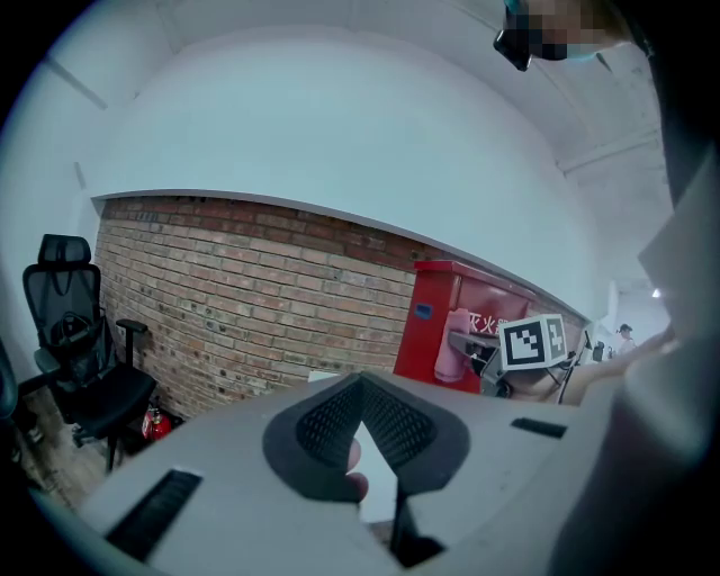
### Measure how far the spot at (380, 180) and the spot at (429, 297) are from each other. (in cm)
Approx. 47.2 centimetres

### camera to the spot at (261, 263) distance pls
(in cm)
Approx. 68.0 centimetres

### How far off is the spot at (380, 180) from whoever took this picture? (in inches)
Approx. 22.8 inches

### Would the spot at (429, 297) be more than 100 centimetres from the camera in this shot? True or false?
False

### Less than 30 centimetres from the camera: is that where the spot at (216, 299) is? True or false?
False

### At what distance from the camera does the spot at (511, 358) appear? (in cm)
Approx. 17.4 centimetres

